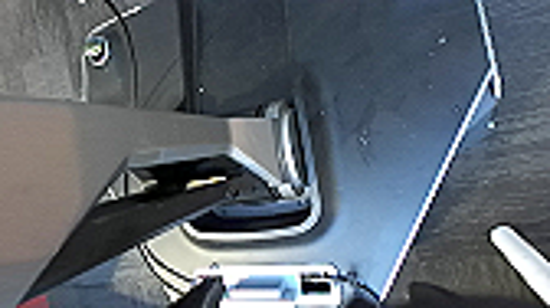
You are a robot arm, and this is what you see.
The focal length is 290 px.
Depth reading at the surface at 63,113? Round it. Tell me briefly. 12 centimeters, roughly.
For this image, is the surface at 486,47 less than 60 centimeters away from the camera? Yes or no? yes
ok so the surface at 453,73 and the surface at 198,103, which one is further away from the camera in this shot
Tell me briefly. The surface at 198,103, by depth.
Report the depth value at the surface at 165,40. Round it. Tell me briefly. Around 49 centimeters.
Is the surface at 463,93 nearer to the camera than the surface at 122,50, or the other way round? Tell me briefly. Should be the surface at 463,93.
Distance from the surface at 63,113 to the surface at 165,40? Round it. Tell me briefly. I'd say 43 centimeters.
